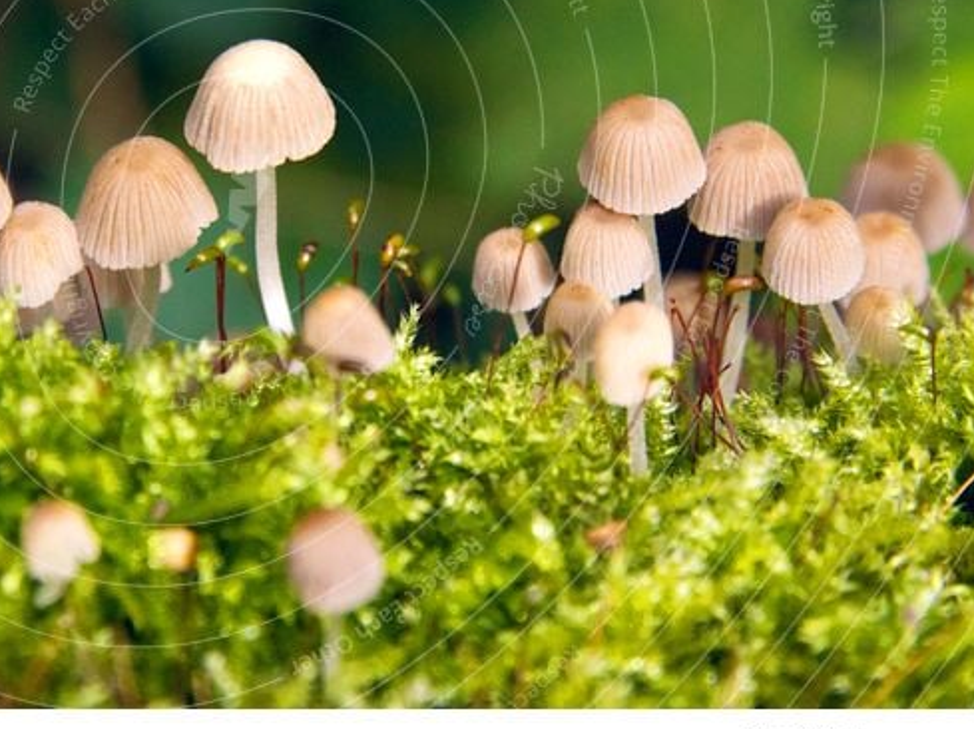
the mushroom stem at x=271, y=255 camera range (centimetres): 18.5
